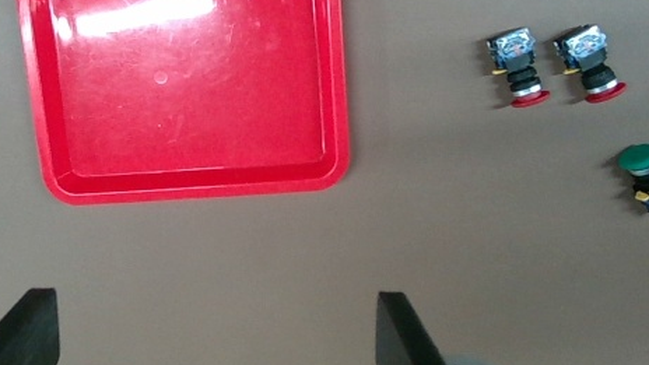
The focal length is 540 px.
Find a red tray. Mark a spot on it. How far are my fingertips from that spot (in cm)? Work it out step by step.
Where the fingertips would meet: pixel (217, 324), depth: about 16.4 cm
Red tray: pixel (185, 66), depth: about 59.3 cm
Ahead = object depth - fingertip depth = 59.3 - 16.4 = 42.9 cm
Right of the fingertips: about -6.2 cm
Down from the fingertips: about -12.0 cm
Distance = sqrt(ahead^2 + right^2 + down^2) = sqrt(42.9^2 + (-6.2)^2 + (-12.0)^2) = 45.0 cm
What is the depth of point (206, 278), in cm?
63.3
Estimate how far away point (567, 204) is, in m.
0.598
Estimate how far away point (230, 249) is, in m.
0.626
